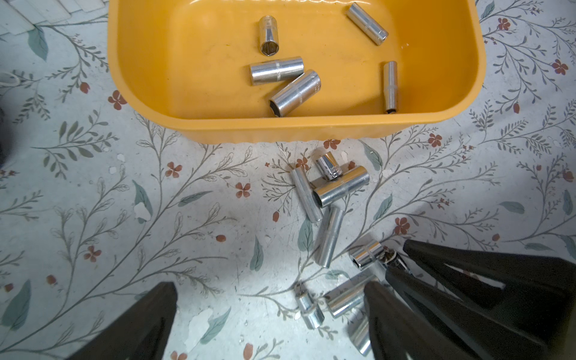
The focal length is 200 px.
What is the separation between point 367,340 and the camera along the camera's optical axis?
0.539ft

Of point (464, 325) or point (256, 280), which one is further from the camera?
point (256, 280)

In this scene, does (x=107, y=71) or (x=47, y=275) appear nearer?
(x=47, y=275)

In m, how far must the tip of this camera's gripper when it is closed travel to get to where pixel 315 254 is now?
0.086

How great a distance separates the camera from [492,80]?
0.209 meters

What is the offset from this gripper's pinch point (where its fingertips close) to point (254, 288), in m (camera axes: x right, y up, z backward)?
(-0.017, -0.034, -0.071)

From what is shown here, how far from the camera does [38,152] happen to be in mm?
170

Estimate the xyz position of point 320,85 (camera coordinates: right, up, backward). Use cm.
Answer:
(4.1, 8.0, -18.6)

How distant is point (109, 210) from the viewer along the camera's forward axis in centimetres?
16.7

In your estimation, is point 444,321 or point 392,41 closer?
point 444,321

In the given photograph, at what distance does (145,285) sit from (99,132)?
0.128 metres

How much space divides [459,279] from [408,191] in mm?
72

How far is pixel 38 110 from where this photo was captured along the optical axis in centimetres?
17.5

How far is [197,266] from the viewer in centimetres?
16.6

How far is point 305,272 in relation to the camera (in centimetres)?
17.0

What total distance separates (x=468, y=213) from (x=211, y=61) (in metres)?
0.272

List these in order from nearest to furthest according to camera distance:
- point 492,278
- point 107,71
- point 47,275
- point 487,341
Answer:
1. point 487,341
2. point 492,278
3. point 47,275
4. point 107,71

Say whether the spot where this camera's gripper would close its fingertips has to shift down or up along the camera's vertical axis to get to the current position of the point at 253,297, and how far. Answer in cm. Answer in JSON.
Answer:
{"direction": "down", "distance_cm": 4.1}

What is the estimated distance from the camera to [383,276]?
0.173 meters

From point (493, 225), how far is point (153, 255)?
30.1 cm

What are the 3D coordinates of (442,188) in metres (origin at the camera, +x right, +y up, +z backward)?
(0.157, -0.009, -0.188)

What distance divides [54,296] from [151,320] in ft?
0.486

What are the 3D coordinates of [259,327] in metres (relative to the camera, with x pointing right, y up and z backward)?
(-0.013, -0.112, -0.162)

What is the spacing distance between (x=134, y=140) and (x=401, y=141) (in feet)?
0.800

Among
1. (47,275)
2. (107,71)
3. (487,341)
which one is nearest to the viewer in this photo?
(487,341)

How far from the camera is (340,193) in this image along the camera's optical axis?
6.71 inches

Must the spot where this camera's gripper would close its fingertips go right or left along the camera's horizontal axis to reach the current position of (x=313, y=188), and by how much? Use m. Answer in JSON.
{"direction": "right", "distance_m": 0.034}
